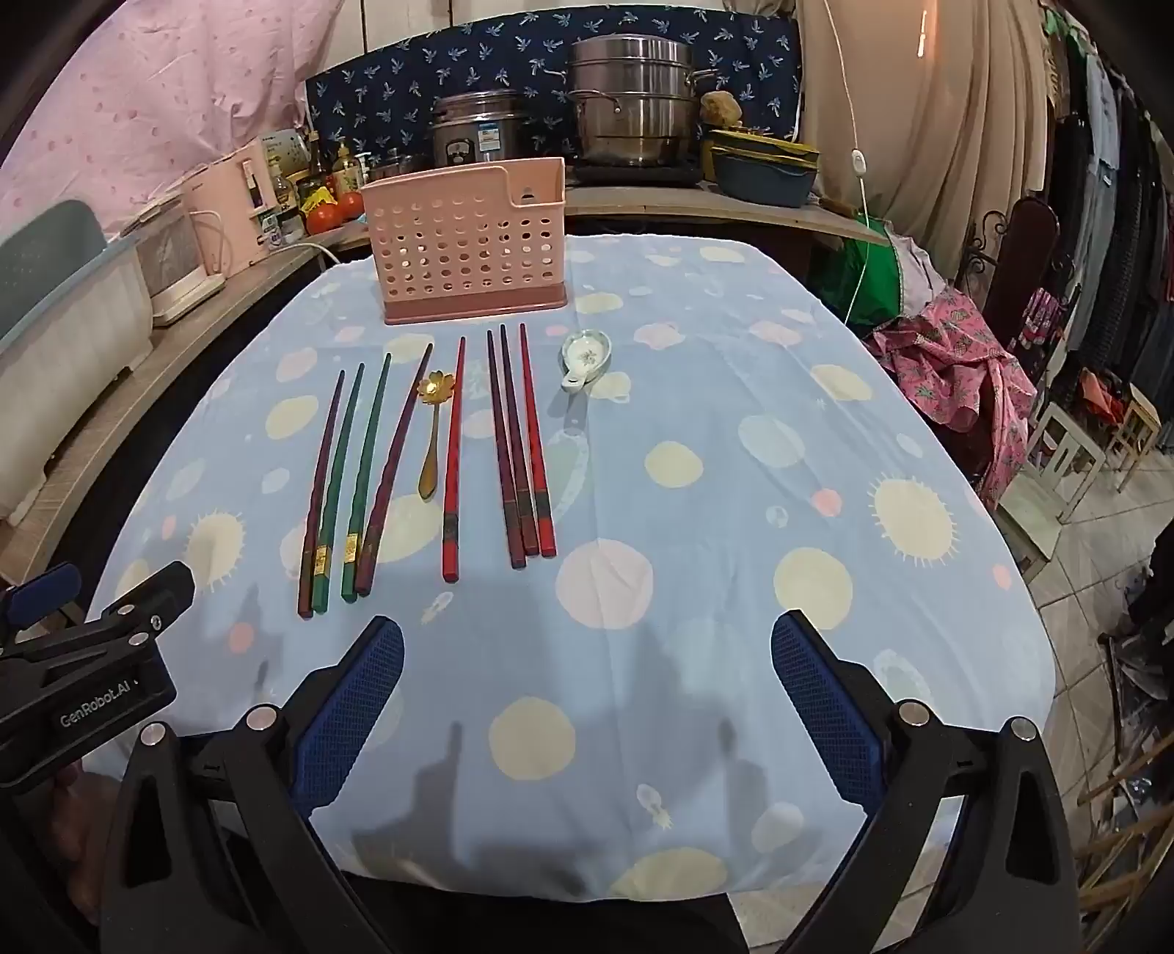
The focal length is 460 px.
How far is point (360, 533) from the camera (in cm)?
22.9
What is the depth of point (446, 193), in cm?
31.4
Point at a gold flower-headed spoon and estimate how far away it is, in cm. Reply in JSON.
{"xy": [431, 434], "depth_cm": 28.6}
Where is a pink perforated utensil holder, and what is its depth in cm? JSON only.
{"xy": [470, 239], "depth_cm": 35.0}
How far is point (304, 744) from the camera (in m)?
0.059
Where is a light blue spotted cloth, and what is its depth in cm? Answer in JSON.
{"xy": [734, 478], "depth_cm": 25.2}
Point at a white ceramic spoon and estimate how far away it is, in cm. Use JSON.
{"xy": [584, 357], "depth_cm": 33.9}
